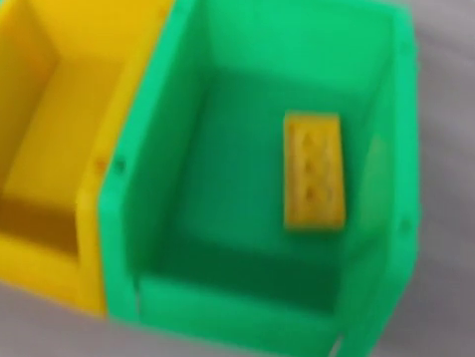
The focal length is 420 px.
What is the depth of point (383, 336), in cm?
21.3
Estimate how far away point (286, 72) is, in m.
0.25
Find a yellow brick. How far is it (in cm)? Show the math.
Pixel: (313, 135)
Edges: (285, 171), (343, 171)
Span in the image = 343 - 285 = 58 px
Physical span ≈ 3.2 cm
Depth = focal length × physical span / span in the image = 420 × 3.2 / 58 = 23.2 cm
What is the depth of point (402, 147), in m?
0.16
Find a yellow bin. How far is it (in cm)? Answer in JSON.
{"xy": [11, 163], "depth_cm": 24.6}
